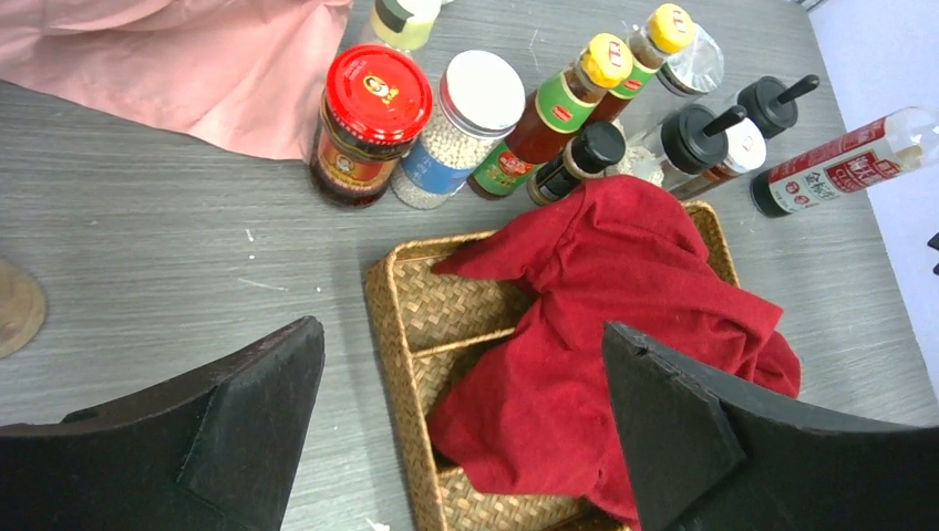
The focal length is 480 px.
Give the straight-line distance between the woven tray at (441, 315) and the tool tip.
26.6 cm
